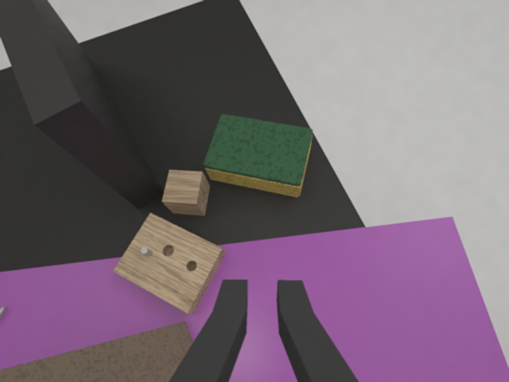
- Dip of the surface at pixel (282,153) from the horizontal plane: 0°
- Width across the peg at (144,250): 0.7cm
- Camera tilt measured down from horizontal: 66°
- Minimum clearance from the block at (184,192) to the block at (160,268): 1.4cm
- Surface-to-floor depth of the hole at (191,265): 1.6cm
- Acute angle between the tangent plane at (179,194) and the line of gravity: 90°
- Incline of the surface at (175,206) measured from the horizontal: 90°
